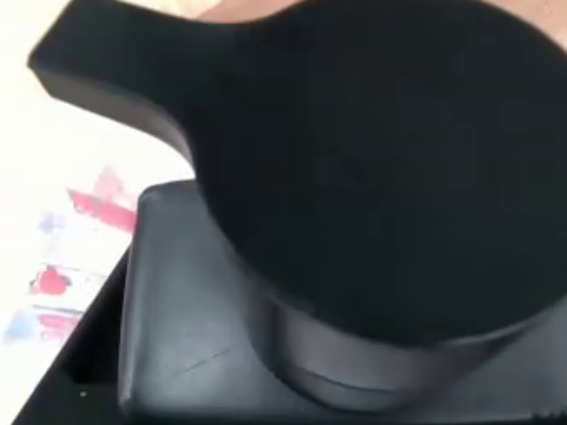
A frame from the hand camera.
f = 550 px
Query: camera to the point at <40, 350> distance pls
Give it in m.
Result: 0.352
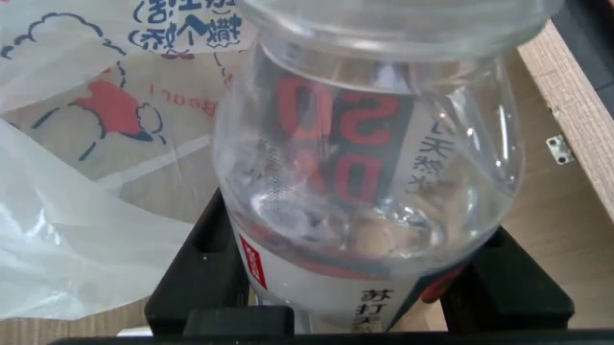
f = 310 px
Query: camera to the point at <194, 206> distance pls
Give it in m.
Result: 0.267
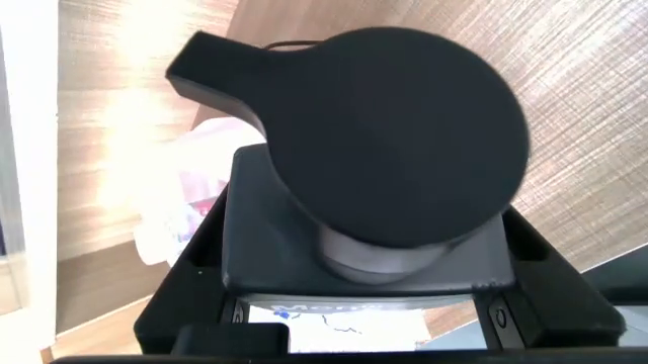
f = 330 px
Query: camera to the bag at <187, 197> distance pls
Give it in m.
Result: 0.354
